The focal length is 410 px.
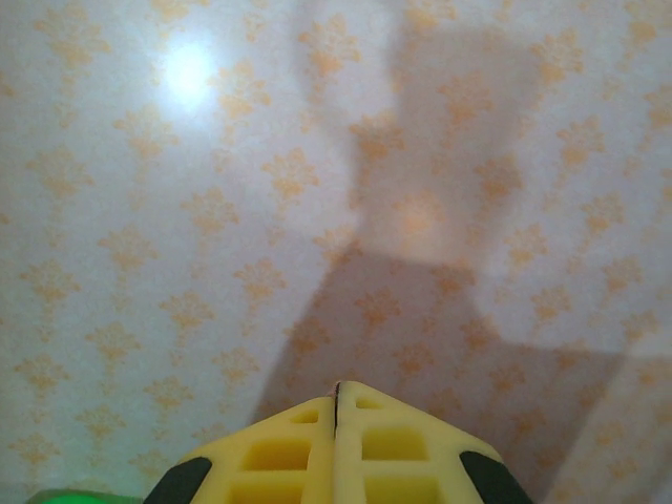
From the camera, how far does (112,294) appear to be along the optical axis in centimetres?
44.7

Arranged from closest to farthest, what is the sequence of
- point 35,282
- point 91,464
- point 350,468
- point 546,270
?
point 350,468 → point 35,282 → point 546,270 → point 91,464

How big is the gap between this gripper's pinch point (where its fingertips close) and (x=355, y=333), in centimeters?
41.5

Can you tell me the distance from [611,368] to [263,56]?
1.976 feet

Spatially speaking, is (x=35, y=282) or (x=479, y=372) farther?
(x=479, y=372)

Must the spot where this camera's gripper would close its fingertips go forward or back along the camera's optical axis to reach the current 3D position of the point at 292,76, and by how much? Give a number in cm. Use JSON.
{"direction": "forward", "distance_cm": 28.9}

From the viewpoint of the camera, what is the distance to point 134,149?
0.392m

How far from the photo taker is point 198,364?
496 millimetres

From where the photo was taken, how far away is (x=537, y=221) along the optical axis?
0.470 meters

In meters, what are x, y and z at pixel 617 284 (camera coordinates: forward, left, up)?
(0.518, -0.363, -0.039)

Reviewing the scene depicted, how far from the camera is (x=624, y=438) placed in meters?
0.634

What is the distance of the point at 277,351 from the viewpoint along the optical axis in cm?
50.0

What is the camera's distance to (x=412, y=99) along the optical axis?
402mm

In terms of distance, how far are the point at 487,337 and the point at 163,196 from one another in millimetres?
421

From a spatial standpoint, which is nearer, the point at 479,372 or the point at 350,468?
the point at 350,468

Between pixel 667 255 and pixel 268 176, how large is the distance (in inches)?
19.57

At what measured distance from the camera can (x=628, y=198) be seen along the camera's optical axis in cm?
47.2

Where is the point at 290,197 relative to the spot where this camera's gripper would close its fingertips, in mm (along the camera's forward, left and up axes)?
(335, 43, 92)

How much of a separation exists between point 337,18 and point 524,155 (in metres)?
0.238

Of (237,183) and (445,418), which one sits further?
(445,418)

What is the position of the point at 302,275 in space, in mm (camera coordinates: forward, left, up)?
(465, 31, -25)

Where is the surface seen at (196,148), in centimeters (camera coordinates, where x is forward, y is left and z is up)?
(39.8, 13.0, 10.1)

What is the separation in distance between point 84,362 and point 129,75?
326mm

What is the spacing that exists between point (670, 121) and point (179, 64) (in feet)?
1.662

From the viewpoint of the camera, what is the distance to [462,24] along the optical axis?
1.248ft

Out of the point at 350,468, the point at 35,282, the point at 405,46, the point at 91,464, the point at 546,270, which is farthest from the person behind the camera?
the point at 91,464

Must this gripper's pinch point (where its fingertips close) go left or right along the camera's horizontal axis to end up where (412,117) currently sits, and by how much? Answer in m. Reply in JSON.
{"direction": "right", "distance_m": 0.080}
